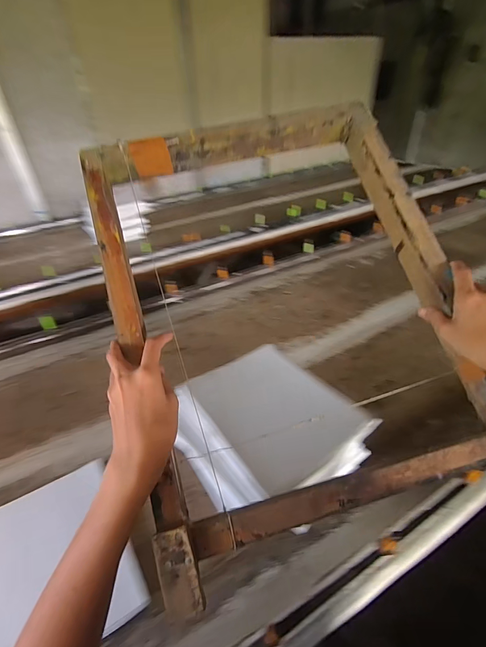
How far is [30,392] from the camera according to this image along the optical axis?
0.71 meters

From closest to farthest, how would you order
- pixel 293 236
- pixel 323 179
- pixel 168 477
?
pixel 168 477 < pixel 293 236 < pixel 323 179

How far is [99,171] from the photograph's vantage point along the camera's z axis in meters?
0.44

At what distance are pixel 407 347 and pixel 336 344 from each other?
0.17 metres

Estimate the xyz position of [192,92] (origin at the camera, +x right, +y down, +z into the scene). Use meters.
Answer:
(-0.340, -1.481, 2.366)

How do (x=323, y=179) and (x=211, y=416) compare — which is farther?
(x=323, y=179)

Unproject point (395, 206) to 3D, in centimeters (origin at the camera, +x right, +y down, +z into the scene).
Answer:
(19.7, -14.5, 44.9)

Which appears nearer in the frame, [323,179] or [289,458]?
[289,458]

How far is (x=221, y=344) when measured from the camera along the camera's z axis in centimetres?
87.4

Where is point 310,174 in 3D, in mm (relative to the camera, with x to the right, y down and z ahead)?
(451, -972, 2363)

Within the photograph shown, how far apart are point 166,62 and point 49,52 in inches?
25.73

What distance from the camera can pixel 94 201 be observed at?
0.42 m

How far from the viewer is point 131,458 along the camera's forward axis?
26.0 cm

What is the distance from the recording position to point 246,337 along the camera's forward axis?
89.2 cm

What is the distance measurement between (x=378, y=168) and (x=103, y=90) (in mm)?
2374

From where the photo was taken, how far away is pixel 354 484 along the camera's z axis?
0.967 ft

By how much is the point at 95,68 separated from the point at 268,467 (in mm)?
2609

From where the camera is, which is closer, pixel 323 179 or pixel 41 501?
pixel 41 501

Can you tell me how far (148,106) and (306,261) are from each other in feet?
5.93

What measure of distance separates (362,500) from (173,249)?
1294 mm

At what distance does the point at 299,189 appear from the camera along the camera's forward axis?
2.20 metres

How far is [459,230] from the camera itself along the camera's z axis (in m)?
1.42

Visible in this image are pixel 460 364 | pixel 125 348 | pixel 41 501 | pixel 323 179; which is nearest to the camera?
pixel 125 348
